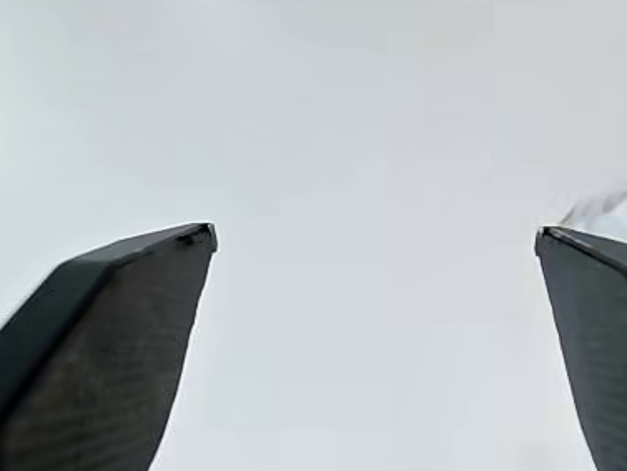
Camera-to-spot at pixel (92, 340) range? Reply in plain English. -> The range from the camera to the spot at pixel (92, 340) is 67 millimetres.
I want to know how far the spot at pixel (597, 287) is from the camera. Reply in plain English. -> The spot at pixel (597, 287) appears at a camera distance of 71 millimetres.
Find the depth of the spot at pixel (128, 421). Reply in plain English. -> In this image, the depth of the spot at pixel (128, 421) is roughly 76 millimetres.
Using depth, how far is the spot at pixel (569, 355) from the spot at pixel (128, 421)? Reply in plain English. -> A straight line from the spot at pixel (569, 355) to the spot at pixel (128, 421) would be 70 millimetres long.
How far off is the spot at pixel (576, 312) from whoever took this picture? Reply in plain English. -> The distance between the lens and the spot at pixel (576, 312) is 79 millimetres.
